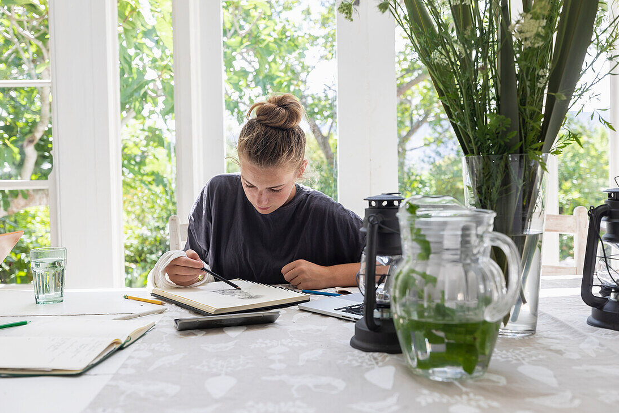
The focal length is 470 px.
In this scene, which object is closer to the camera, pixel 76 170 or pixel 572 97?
pixel 572 97

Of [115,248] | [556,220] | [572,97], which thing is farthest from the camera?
[115,248]

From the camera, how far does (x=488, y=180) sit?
78 cm

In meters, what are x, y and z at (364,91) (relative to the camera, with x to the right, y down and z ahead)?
(0.24, -0.50, 2.07)

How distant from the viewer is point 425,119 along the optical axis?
2136 millimetres

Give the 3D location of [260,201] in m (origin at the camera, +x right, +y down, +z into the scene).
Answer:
(-0.15, -0.01, 1.50)

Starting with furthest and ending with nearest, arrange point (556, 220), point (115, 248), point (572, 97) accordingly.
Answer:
point (115, 248) → point (556, 220) → point (572, 97)

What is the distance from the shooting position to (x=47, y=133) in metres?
2.08

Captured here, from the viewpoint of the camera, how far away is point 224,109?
2110 millimetres

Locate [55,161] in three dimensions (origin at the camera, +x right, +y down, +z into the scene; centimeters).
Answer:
(-110, -20, 205)

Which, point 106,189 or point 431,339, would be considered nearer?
point 431,339

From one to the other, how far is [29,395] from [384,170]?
1.70 meters

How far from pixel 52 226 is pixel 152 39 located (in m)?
0.94

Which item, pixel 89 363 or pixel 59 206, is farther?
pixel 59 206

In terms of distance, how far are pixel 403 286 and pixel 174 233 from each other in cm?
122

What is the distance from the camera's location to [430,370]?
61 cm

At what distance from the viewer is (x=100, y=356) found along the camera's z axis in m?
0.70

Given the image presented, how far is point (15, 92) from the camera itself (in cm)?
207

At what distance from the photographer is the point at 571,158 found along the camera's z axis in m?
2.23

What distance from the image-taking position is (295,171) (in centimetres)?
157

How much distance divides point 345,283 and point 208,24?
55.6 inches

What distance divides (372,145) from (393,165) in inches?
5.1

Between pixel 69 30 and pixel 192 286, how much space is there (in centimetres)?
145
